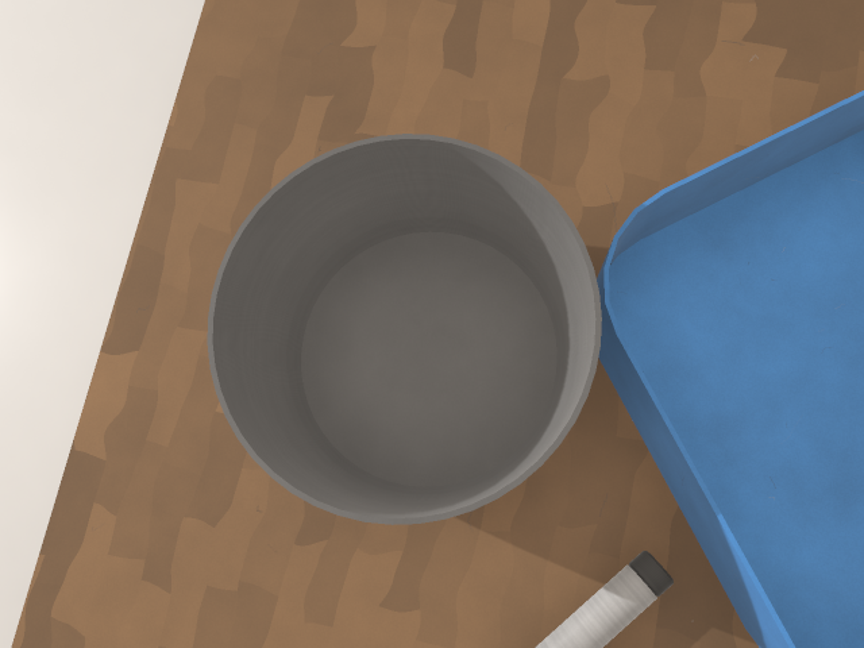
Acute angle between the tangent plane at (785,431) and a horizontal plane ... 0°
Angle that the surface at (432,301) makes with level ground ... 0°
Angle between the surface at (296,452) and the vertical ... 6°
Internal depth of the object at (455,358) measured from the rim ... 0.083 m
